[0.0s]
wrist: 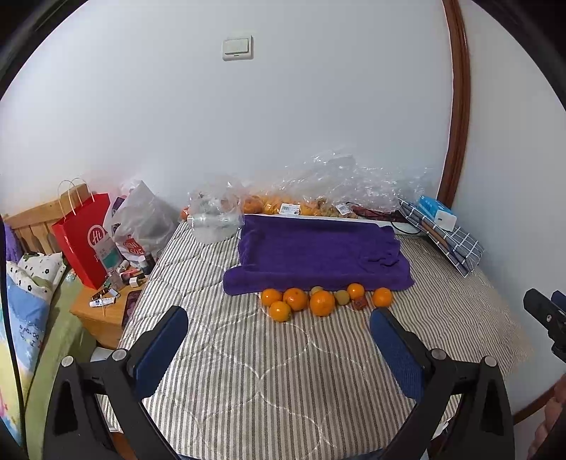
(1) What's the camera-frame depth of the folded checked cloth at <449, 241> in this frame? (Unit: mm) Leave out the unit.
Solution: 457
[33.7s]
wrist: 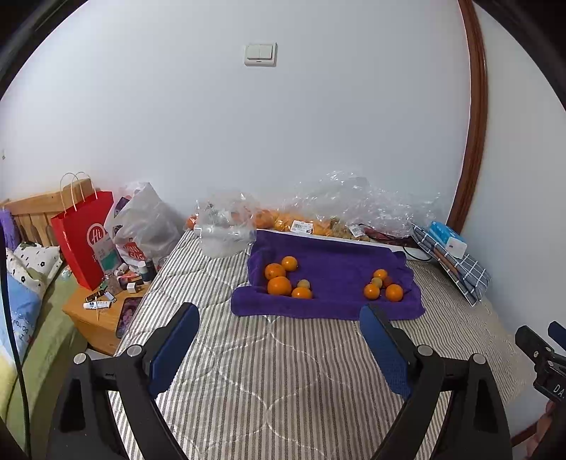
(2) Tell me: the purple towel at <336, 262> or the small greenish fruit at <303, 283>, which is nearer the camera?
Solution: small greenish fruit
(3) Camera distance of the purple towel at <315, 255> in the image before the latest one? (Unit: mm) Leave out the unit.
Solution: 487
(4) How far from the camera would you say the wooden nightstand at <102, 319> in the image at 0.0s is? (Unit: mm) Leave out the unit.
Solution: 473
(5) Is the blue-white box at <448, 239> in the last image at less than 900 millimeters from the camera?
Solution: Yep
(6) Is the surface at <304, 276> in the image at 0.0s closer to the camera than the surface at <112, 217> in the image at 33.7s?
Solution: Yep
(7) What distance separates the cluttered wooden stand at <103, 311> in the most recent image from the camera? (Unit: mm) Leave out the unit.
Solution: 468
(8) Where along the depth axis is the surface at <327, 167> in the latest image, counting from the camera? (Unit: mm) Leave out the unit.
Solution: 620
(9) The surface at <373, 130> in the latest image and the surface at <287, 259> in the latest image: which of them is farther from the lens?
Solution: surface at <373, 130> in the latest image
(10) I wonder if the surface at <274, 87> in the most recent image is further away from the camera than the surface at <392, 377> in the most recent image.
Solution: Yep
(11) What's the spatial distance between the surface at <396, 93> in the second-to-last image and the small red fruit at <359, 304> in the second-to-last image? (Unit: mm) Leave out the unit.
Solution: 675
